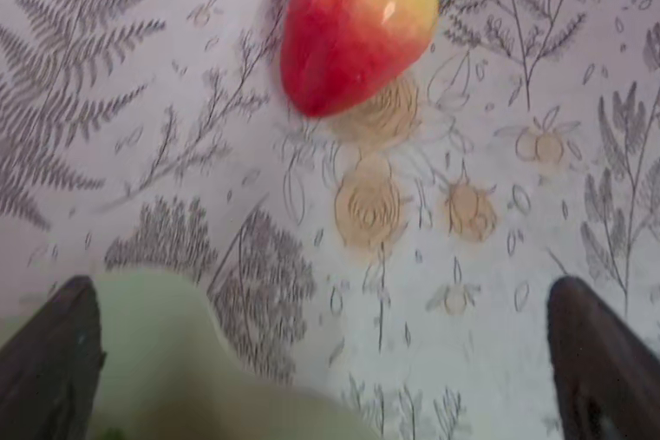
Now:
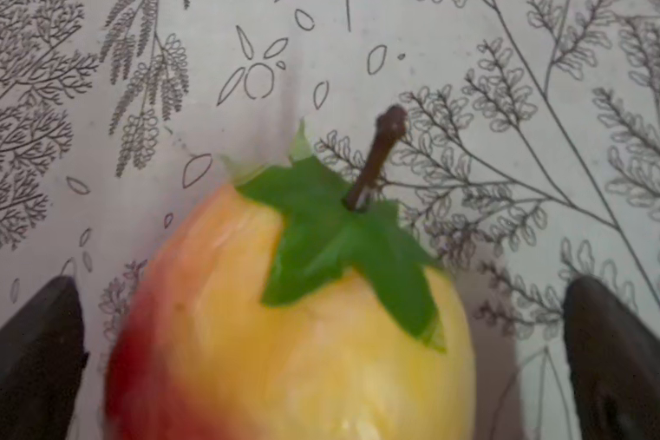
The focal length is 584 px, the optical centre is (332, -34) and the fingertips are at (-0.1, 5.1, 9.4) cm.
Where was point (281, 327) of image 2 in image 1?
out of view
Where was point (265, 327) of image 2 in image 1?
out of view
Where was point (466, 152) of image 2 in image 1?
out of view
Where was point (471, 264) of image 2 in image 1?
[446, 14]
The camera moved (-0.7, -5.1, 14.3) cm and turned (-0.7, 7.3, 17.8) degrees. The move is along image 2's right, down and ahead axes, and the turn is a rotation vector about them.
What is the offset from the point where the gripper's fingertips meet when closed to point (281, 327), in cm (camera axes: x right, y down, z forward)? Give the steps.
Same point in image 1: out of view, so can't triangulate
Estimated depth ≈ 8.0 cm
Right of the camera ≈ -0.7 cm
Down from the camera ≈ 4.6 cm
From the fingertips = (right, down, depth) - fingertips = (-0.7, 4.6, 8.0) - (-0.1, 5.1, 9.4) = (-0.6, -0.5, -1.4) cm
Is that point where the fingertips would close? maybe
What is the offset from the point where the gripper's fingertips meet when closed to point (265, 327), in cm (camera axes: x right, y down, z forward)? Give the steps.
Same point in image 1: out of view, so can't triangulate
Estimated depth ≈ 8.0 cm
Right of the camera ≈ -0.9 cm
Down from the camera ≈ 4.6 cm
From the fingertips = (right, down, depth) - fingertips = (-0.9, 4.6, 8.0) - (-0.1, 5.1, 9.4) = (-0.8, -0.5, -1.4) cm
Is that point where the fingertips would close? maybe
